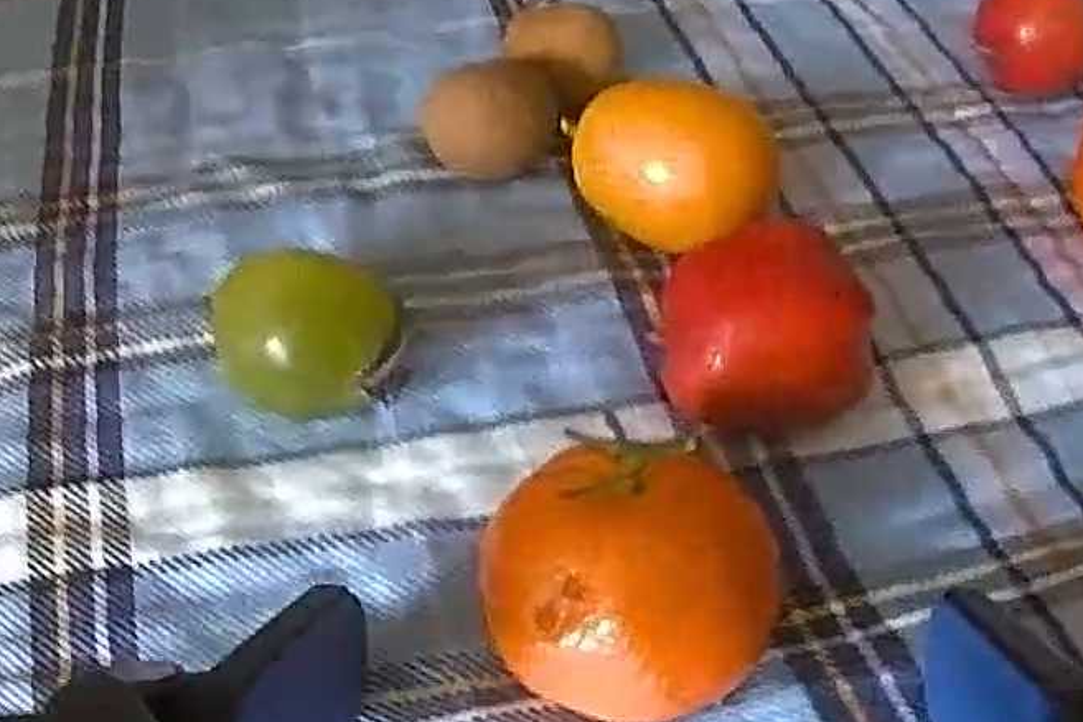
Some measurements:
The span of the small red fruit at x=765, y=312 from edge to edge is 3.2 cm.
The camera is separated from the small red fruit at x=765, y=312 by 18.6 cm.
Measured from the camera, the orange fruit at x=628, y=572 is 14.7 cm away.
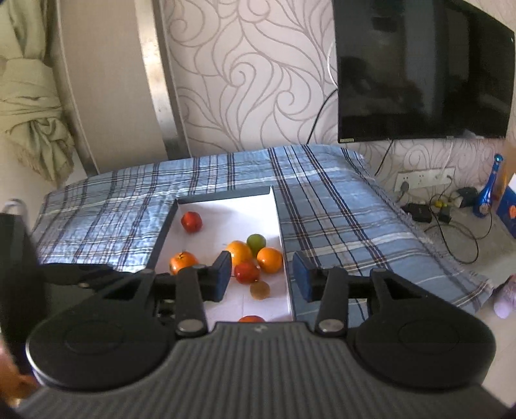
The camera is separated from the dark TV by 52.2 cm.
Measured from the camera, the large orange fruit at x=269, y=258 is 28.0 cm away.
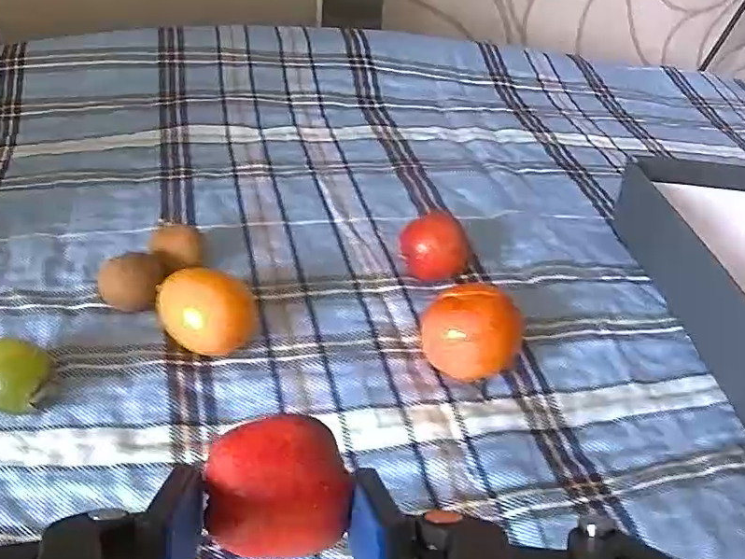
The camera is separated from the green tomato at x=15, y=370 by 23.0 cm.
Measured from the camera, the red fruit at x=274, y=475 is 13.9 cm away.
